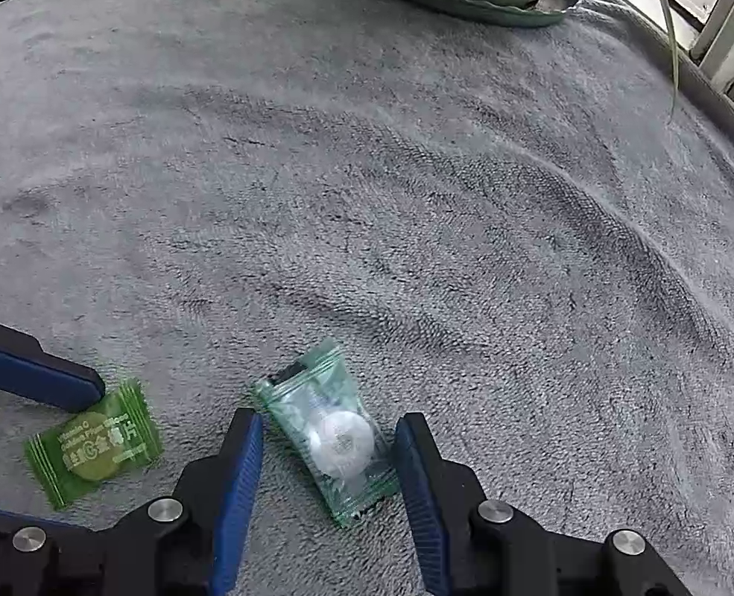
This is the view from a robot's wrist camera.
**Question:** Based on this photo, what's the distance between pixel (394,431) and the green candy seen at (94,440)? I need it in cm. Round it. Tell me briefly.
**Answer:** Measured in 3D, the distance from pixel (394,431) to the green candy seen at (94,440) is 9 cm.

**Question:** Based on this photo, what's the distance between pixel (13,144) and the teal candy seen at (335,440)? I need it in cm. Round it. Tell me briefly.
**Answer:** Measured in 3D, the distance from pixel (13,144) to the teal candy seen at (335,440) is 20 cm.

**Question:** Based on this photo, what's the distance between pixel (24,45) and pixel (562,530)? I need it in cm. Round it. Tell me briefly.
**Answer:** Measured in 3D, the distance from pixel (24,45) to pixel (562,530) is 38 cm.

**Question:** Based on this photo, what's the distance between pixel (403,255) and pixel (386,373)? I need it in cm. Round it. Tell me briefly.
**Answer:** Measured in 3D, the distance from pixel (403,255) to pixel (386,373) is 4 cm.

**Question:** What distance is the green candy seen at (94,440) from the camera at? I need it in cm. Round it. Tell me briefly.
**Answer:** The green candy seen at (94,440) appears at a camera distance of 11 cm.

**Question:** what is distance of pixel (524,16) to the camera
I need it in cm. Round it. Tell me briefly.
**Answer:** Pixel (524,16) sits 21 cm from the camera.

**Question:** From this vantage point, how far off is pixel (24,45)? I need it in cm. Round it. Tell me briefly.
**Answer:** Along the camera's viewing axis, pixel (24,45) is 21 cm out.

